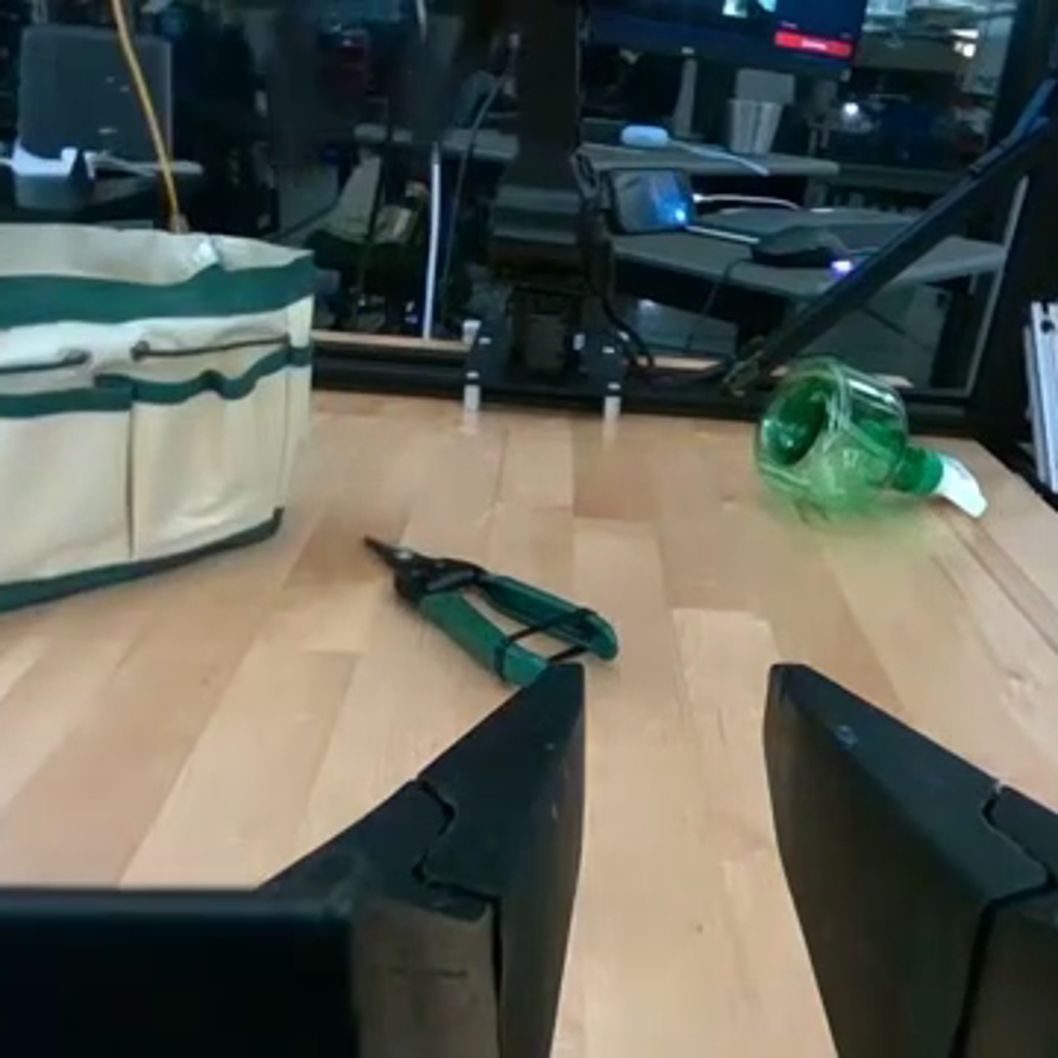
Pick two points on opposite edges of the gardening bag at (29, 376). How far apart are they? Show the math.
True size ≈ 16.8 cm
Opposite edges: (29, 224), (29, 601)
Apparent size = 601 − 224 = 377 px
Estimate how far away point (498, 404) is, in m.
0.747
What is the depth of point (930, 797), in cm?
7.2
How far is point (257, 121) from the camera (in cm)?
262.1
